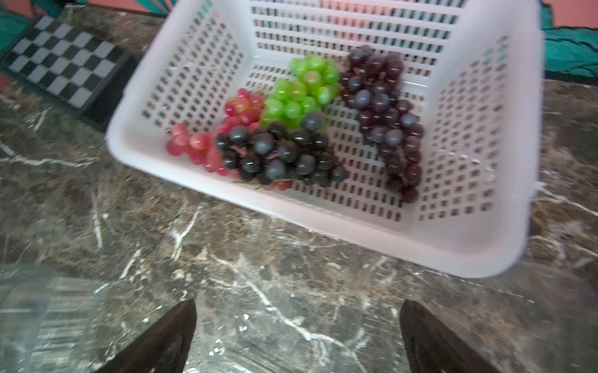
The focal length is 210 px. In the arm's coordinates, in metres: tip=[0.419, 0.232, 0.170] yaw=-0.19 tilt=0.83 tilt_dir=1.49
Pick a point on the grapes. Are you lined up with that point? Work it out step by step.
Grapes: pixel (282, 151)
Going straight down, the gripper lands at: (312, 290)
Gap right in the image ≈ -0.019 m
Gap up in the image ≈ 0.110 m
Image right, in the arm's axes = (cos(yaw), sin(yaw)) = (cos(-0.19), sin(-0.19)) = (0.982, -0.189)
Image up, in the arm's axes = (-sin(yaw), cos(yaw)) = (0.189, 0.982)
Move = gap right · image right + gap up · image up = -0.019 · (0.982, -0.189) + 0.110 · (0.189, 0.982) = (0.002, 0.112) m
New position = tip + move = (0.419, 0.232) + (0.002, 0.112) = (0.421, 0.344) m
Length of the move = √(0.002² + 0.112²) = 0.112 m
Lined up (within 0.02 m)? 0.112 ≥ 0.02, so no
